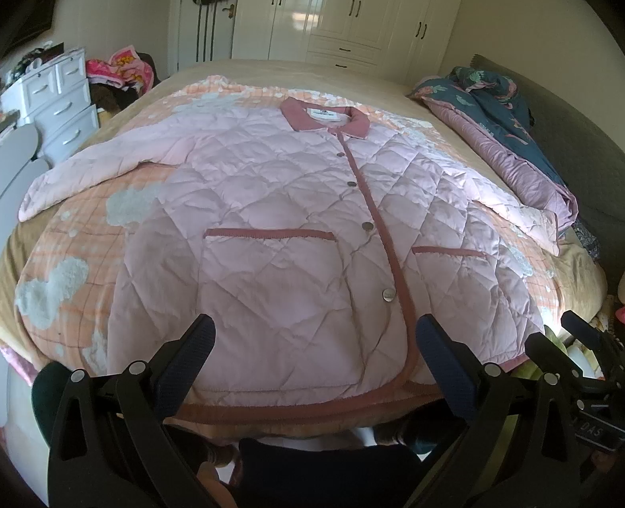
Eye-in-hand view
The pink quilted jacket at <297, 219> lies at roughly 28.9 cm from the camera.
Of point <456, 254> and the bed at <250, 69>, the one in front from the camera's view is point <456, 254>.
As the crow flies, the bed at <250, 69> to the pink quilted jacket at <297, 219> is 119.6 cm.
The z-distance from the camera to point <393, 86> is 136.3 cm.
